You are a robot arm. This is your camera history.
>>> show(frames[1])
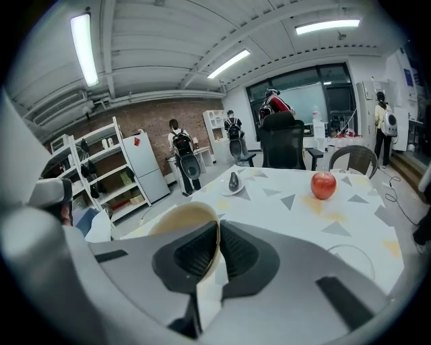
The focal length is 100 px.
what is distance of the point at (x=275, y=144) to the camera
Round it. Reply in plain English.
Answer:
Maybe 1.0m.
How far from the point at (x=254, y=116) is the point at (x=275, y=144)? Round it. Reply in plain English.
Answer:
roughly 3.3m
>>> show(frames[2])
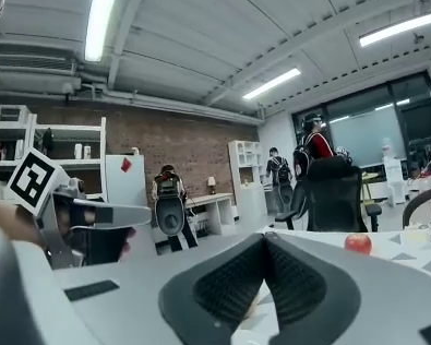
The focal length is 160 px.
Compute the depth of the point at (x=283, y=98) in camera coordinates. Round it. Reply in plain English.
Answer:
Around 3.7m.
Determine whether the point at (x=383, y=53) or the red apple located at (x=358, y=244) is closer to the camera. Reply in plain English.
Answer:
Going with the red apple located at (x=358, y=244).
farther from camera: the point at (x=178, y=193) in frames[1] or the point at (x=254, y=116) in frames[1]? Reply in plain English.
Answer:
That would be the point at (x=254, y=116) in frames[1].
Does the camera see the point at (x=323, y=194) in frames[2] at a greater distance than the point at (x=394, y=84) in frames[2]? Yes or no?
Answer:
no
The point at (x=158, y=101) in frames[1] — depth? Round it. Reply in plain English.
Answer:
I'd say 2.4m.
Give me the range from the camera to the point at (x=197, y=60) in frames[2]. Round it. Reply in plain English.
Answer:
2.3m, roughly.
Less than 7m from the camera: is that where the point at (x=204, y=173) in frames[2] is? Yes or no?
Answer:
yes
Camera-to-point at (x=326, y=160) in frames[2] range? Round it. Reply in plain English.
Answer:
Its depth is about 1.1m.
